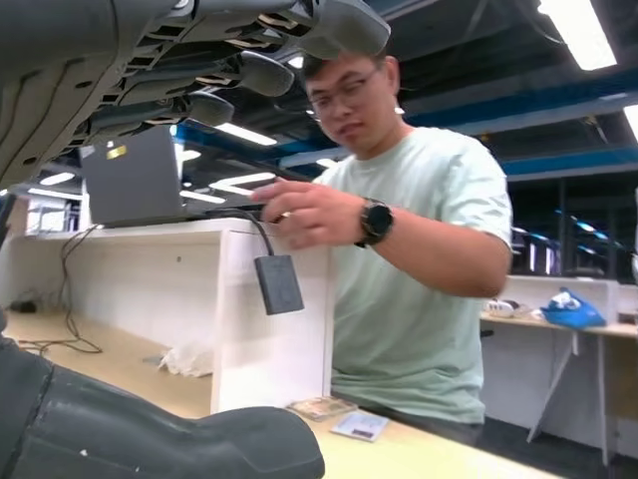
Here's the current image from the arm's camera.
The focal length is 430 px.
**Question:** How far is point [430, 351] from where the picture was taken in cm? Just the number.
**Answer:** 83.8

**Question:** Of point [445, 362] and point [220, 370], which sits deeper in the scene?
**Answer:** point [445, 362]

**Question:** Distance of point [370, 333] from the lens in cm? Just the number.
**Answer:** 85.9

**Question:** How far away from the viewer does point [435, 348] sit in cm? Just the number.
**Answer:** 83.8

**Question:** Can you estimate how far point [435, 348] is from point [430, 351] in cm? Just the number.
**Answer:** 1.1

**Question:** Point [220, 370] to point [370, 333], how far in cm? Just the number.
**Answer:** 40.4

